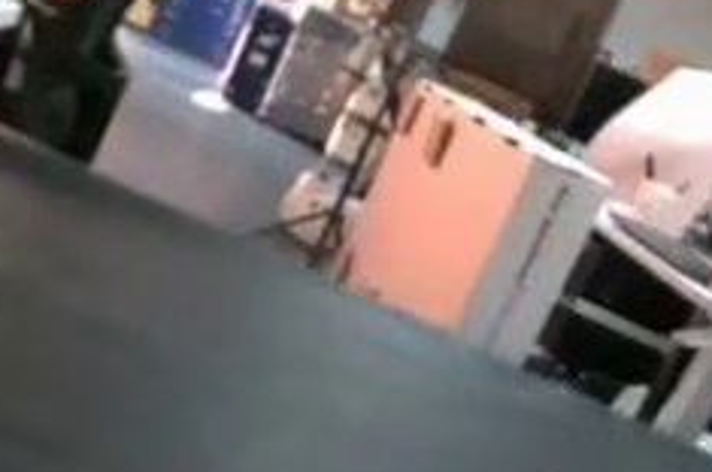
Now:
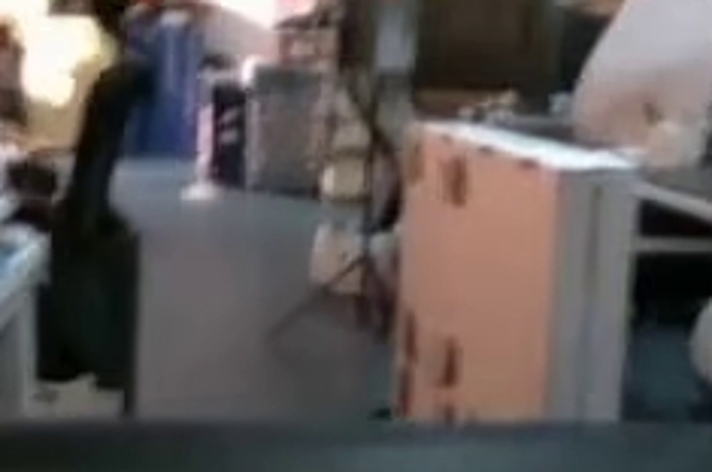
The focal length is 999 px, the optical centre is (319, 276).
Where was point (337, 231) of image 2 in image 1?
[319, 181]
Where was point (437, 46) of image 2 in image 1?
[479, 26]
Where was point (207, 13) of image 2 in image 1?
out of view
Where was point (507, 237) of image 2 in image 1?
[465, 207]
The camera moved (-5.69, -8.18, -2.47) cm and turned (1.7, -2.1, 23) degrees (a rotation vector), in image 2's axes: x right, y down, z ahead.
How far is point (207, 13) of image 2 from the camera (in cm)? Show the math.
Same point in image 1: out of view, so can't triangulate
Depth ≈ 731.0 cm
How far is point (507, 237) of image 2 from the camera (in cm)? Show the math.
Same point in image 1: (465, 207)
Lens distortion: small
Without the rotation = (465, 207) rotated by (-1.7, 2.1, -23) degrees = (468, 177)
Disparity in y = 177 - 237 = -60 px
Pixels from centre = 177 - 276 = -99 px
Depth = (focal length · move down - pixels from centre · move ahead) / disparity = (999 · (-8.18) - (-99) · (-2.47)) / (-60) = (-8171.82 - 244.53) / (-60) = -8416.35 / (-60) = 140.3 cm
